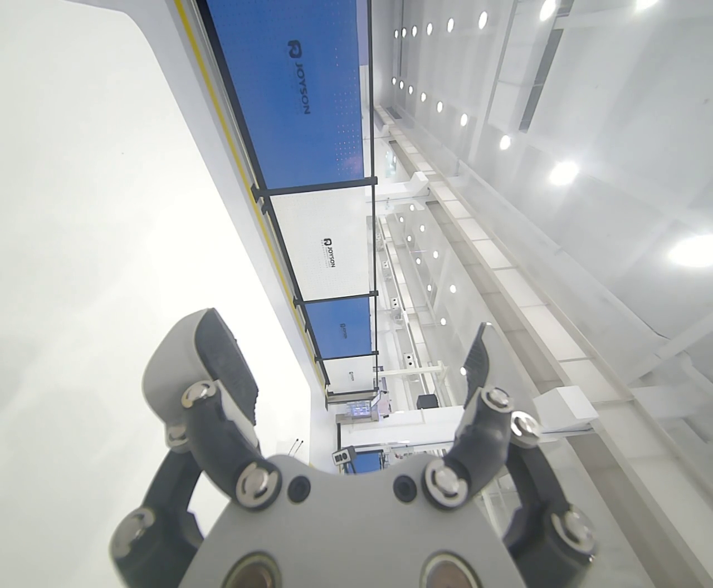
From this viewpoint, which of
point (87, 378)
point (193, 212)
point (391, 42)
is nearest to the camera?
point (87, 378)

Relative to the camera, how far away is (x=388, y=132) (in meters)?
6.095

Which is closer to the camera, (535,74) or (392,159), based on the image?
(535,74)

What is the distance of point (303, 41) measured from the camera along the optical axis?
159.0 cm

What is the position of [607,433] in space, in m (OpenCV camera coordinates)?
(2.361, 1.121, 2.224)

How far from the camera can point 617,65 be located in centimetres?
192.0

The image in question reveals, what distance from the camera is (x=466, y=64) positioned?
3860 mm

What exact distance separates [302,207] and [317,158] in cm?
39.8

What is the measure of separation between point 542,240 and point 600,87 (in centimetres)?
152.3

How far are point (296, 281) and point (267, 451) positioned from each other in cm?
223.1

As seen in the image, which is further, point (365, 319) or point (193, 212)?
point (365, 319)

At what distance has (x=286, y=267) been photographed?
2.547m

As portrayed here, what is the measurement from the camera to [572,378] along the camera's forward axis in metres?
2.597

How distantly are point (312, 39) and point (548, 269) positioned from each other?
10.902ft

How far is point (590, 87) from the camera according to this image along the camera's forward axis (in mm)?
2191

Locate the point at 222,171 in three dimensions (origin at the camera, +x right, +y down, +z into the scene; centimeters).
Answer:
(-87.2, -94.9, 171.0)

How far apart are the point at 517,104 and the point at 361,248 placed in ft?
9.572

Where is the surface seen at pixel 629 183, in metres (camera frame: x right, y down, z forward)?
(2.397, -1.100, 2.057)

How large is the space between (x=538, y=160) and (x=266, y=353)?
388.1 centimetres

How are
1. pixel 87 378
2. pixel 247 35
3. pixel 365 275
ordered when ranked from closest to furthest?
pixel 87 378, pixel 247 35, pixel 365 275

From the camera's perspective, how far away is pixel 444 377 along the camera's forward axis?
4899mm

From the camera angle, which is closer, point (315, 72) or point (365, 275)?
point (315, 72)

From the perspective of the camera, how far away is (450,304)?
4.977 m
